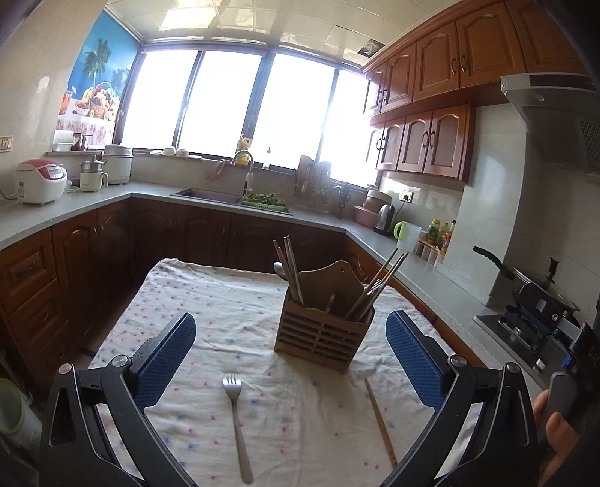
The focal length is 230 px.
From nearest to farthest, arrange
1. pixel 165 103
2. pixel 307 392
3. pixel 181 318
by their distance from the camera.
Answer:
1. pixel 181 318
2. pixel 307 392
3. pixel 165 103

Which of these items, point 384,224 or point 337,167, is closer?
point 384,224

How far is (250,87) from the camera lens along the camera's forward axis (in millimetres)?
1744

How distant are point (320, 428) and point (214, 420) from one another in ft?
0.484

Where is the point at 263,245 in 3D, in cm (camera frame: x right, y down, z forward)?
(-15.9, 0.0, 143.6)

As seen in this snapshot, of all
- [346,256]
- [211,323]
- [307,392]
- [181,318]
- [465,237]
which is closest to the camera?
[181,318]

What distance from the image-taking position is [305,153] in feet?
6.513

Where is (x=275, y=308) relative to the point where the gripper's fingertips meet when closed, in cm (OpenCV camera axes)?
(-3.1, 11.4, 40.4)

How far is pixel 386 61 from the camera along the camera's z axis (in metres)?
1.273

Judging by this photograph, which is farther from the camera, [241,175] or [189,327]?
[241,175]

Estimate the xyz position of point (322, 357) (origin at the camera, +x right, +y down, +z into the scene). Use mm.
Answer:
(60, 198, 376)

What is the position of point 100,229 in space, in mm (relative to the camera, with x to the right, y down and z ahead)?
(-1018, -87, 947)

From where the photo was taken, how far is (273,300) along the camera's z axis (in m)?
0.568

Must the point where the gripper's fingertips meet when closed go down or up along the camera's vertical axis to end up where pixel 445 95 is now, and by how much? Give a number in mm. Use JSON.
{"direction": "up", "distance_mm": 791}

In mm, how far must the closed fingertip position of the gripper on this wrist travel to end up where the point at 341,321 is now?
248

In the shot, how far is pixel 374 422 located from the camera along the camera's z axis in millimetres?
264

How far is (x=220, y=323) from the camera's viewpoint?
437mm

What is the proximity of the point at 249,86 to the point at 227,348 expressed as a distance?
215.4cm

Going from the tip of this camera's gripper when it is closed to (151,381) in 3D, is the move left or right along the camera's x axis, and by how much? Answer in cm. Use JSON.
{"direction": "left", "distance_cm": 4.9}

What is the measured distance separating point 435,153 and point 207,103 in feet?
6.231

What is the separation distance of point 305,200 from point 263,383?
157.7 centimetres

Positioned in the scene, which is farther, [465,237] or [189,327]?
[465,237]

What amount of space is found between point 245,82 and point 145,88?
1.030m

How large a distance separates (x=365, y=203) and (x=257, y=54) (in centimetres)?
171.6

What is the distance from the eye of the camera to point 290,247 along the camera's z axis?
0.332 metres

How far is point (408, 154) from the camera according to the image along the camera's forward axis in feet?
4.160

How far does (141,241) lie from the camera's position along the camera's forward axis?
51.93 inches
